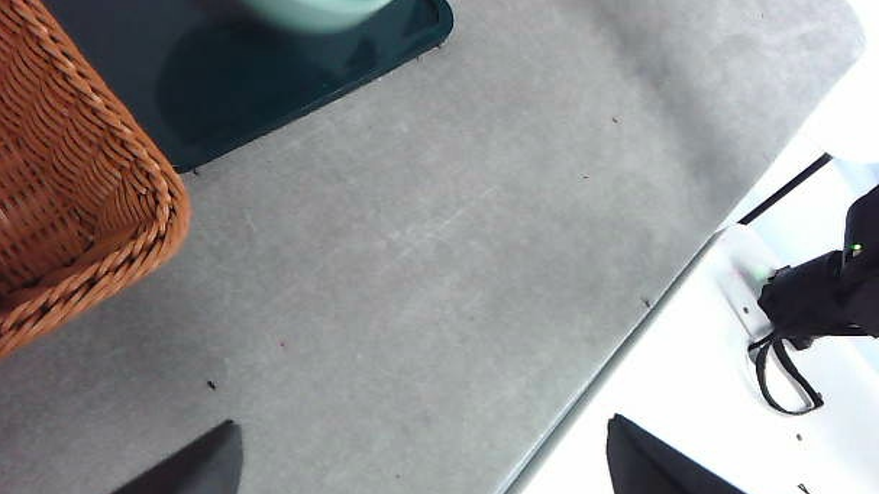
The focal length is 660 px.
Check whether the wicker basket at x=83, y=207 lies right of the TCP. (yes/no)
no

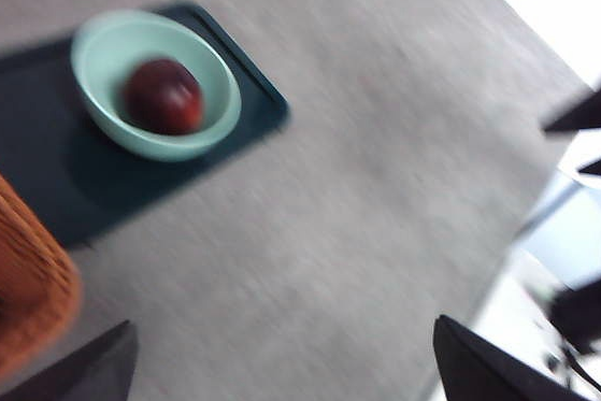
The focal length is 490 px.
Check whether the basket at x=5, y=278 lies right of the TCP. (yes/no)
no

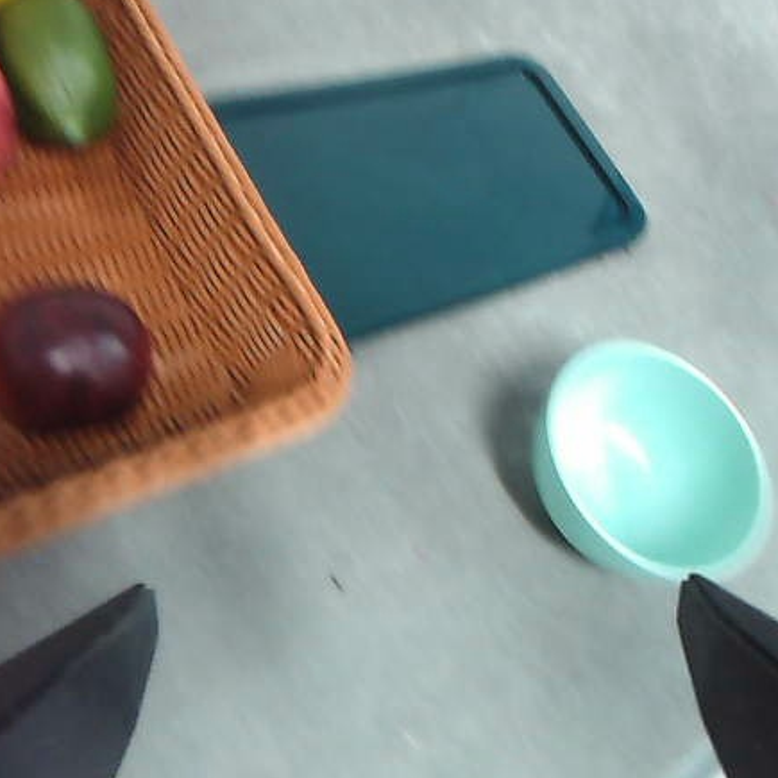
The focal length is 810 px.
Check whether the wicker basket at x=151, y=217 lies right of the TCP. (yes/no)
no

